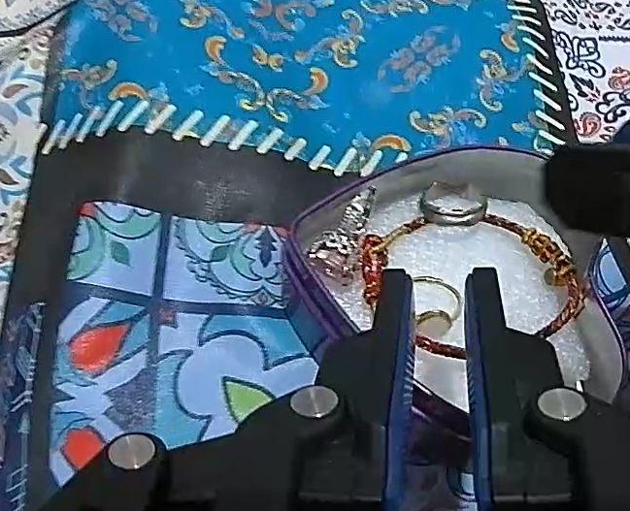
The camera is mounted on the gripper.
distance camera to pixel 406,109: 23.5 centimeters
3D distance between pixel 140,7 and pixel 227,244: 11.0 centimeters
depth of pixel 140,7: 22.3 centimeters
